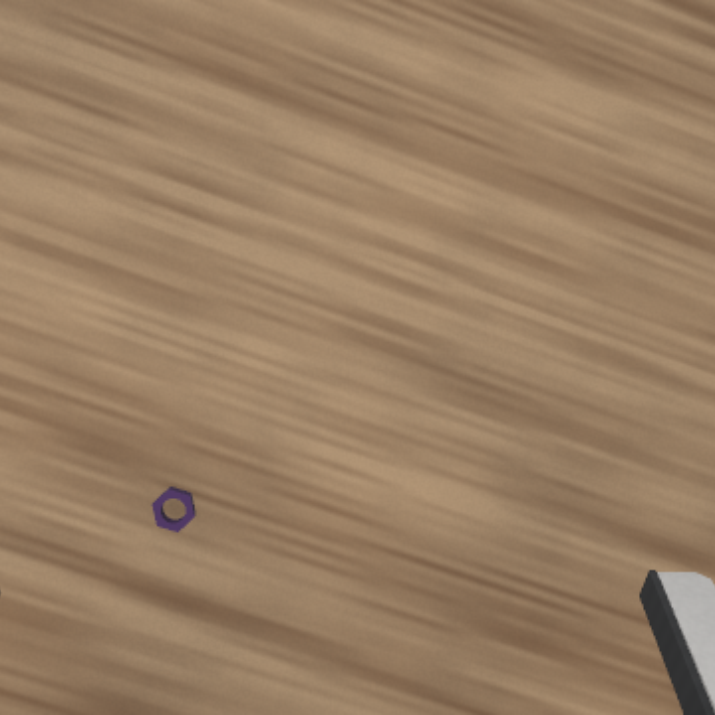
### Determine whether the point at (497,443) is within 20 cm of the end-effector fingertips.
Yes.

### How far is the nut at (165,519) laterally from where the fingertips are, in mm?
39 mm left, roughly.

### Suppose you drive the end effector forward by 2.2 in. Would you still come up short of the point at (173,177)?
Yes.

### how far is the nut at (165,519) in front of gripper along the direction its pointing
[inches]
Around 2.6 in to go.

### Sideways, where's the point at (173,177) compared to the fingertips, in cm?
Roughly 3.8 cm left for the point at (173,177).

